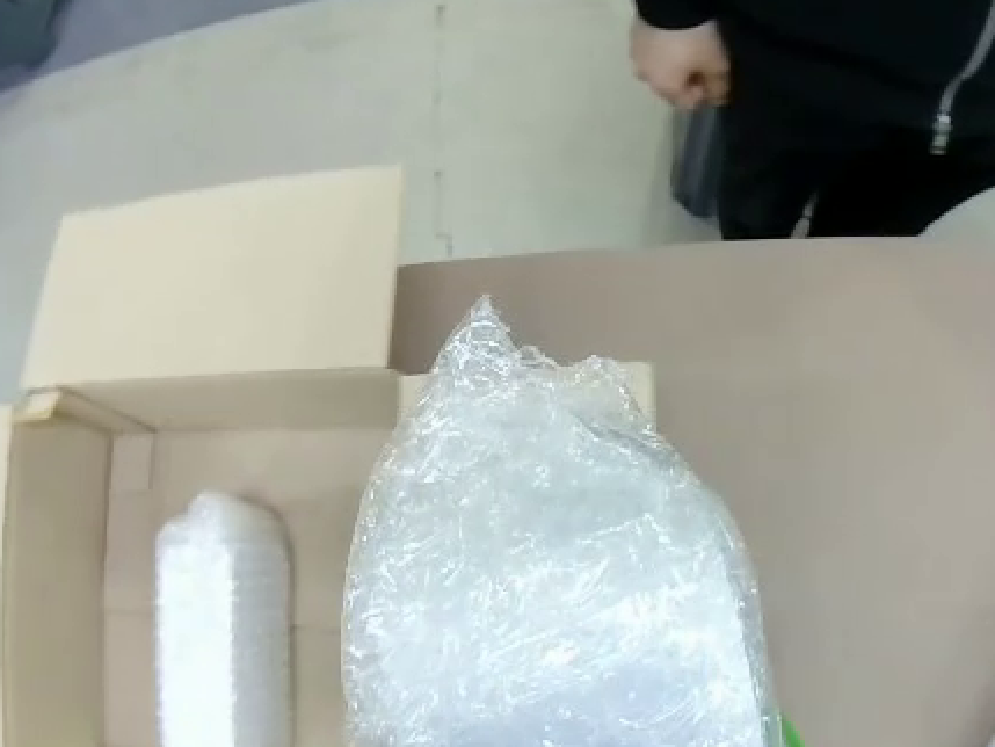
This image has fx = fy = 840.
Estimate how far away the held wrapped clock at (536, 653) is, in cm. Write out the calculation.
Real size ≈ 5.2 cm
Opposite edges: (343, 668), (762, 637)
Size in pixels = √((762 - 343)² + (668 - 637)²) = 420 px
Depth = focal length × real size / size in pixels = 840 × 5.2 / 420 = 10.4 cm
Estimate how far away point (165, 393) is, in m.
0.45
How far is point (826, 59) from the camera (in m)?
0.49
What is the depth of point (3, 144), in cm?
167.8
